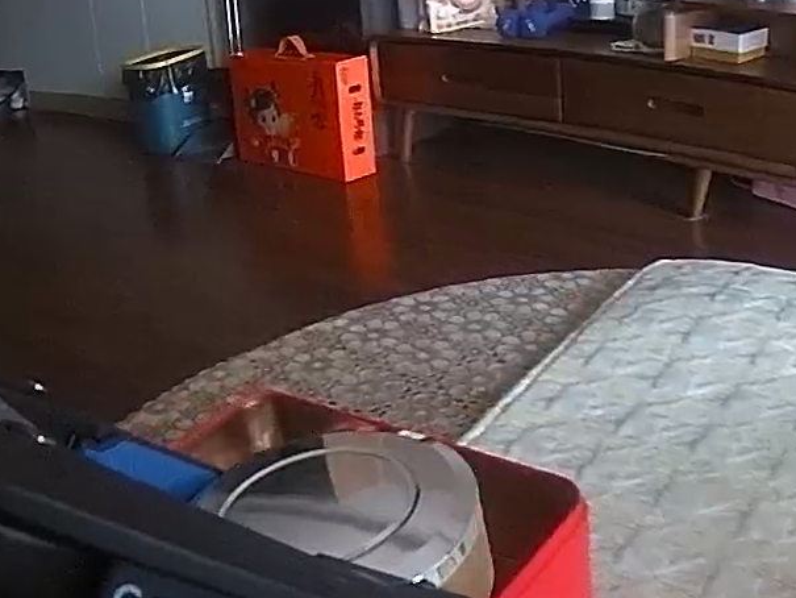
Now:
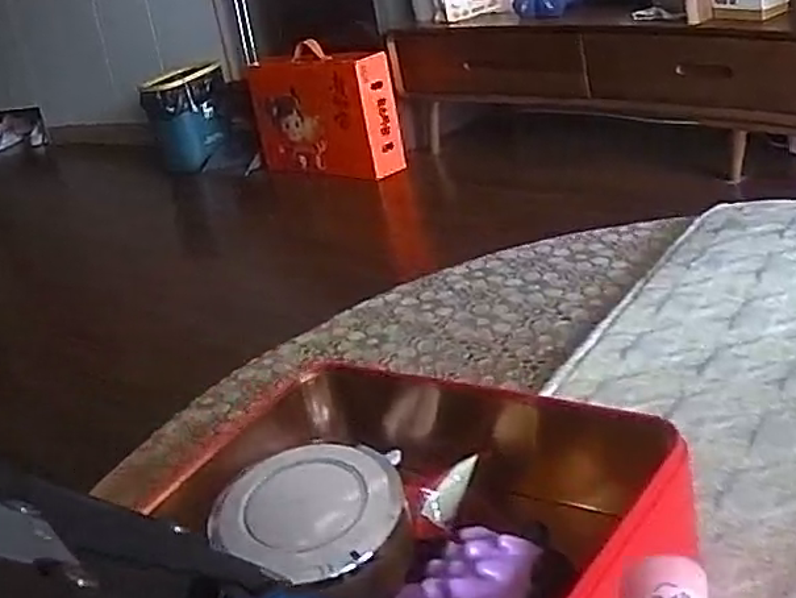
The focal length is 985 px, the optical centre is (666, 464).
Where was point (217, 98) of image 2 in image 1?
[198, 83]
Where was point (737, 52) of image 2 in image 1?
[710, 92]
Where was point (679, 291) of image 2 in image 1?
[608, 346]
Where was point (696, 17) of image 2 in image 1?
[673, 54]
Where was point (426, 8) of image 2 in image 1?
[411, 16]
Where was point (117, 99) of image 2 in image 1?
[100, 73]
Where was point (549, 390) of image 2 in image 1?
[471, 436]
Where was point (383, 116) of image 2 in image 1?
[358, 119]
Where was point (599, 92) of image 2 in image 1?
[571, 118]
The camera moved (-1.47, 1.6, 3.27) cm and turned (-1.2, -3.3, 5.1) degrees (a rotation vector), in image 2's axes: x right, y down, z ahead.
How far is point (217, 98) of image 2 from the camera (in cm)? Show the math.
Same point in image 1: (198, 83)
Lens distortion: too large to triangulate
Estimated depth ≈ 248.5 cm
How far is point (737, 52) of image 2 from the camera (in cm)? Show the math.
Same point in image 1: (710, 92)
Lens distortion: too large to triangulate
Estimated depth ≈ 174.7 cm
